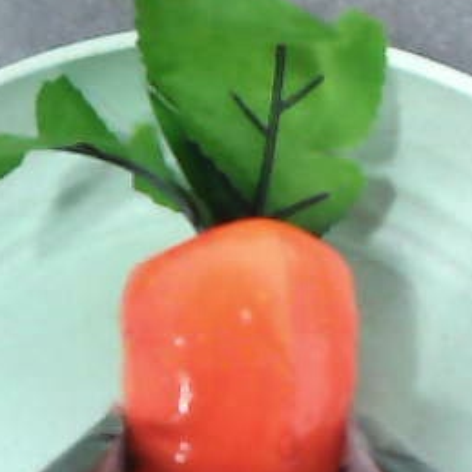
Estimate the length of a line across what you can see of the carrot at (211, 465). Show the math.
True span ≈ 3.1 cm
Edges: (131, 467), (339, 463)
Apparent span = sqrt((339 - 131)^2 + (467 - 463)^2) = 208 px
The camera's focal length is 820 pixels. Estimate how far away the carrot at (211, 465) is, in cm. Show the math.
Distance from the camera = focal length * true span / apparent span = 820 * 3.1 / 208 = 12.2 cm
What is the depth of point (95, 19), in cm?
19.0
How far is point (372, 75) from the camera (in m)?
0.140
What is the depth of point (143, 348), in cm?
12.5
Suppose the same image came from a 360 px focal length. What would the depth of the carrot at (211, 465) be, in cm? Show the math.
Distance from the camera = focal length * true span / apparent span = 360 * 3.1 / 208 = 5.4 cm
